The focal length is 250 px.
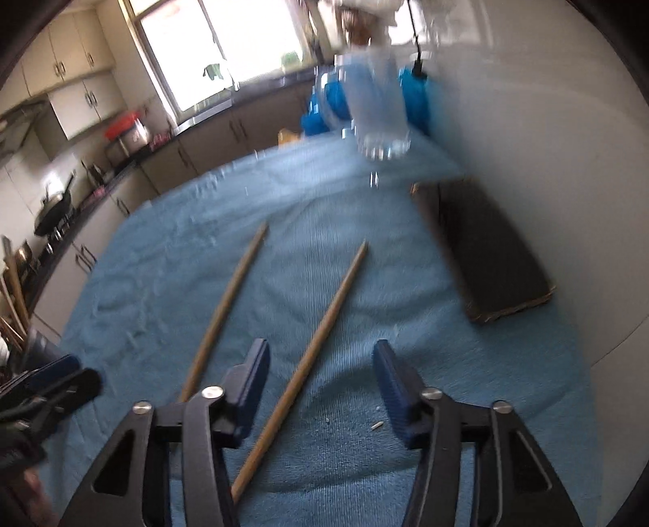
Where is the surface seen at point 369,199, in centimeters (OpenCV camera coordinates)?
(5.2, -8.4, 24.9)

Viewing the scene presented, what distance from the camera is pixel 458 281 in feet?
0.519

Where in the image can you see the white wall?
[547, 141]

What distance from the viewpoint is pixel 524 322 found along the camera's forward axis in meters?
0.126

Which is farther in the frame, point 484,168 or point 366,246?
point 484,168

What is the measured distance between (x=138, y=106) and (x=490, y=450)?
243.2 cm

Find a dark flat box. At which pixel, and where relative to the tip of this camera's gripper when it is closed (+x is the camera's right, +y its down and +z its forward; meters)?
(487, 247), offset (0.131, -0.062, 0.034)

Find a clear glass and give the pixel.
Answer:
[377,114]

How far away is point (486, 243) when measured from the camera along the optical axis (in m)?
0.165

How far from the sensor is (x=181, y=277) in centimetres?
25.5

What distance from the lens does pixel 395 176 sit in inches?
10.46

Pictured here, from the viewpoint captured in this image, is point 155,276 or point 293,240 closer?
point 293,240

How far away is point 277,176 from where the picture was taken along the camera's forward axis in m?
0.344

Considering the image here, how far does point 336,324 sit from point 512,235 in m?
0.164

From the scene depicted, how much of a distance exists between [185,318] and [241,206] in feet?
0.563

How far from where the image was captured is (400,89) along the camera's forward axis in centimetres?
24.0

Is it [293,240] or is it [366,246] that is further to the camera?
[293,240]

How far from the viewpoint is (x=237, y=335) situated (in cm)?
18.7

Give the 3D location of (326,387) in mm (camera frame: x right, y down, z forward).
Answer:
(4, 67, 144)

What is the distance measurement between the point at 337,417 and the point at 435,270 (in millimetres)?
126
